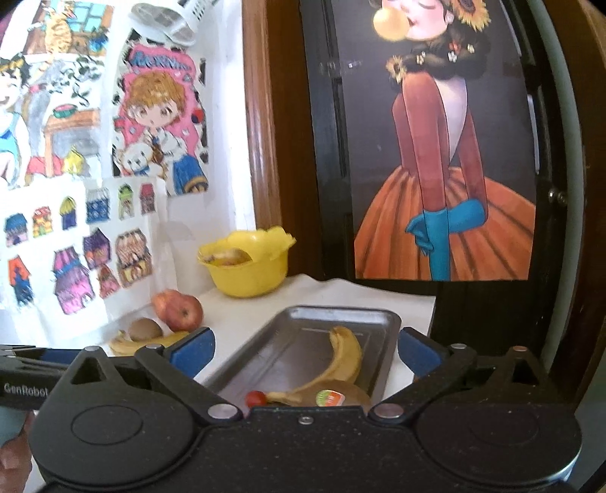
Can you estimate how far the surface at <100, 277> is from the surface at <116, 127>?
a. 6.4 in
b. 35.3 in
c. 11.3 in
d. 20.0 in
c.
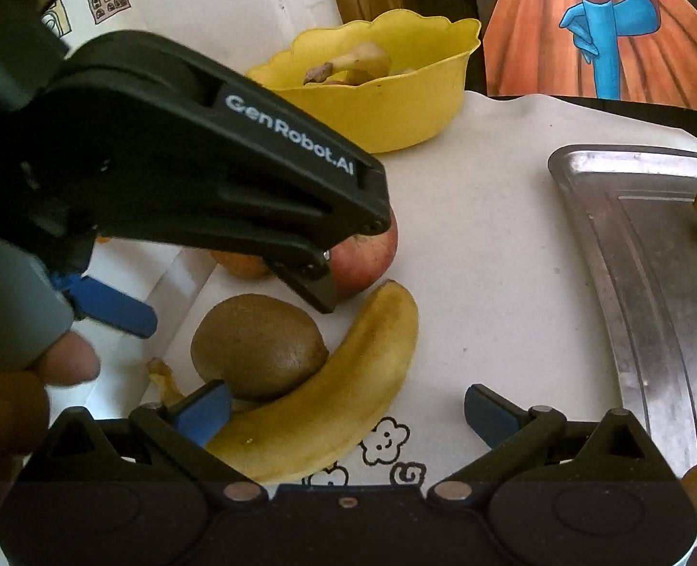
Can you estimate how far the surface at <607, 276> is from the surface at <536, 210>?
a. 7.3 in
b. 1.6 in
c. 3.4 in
c.
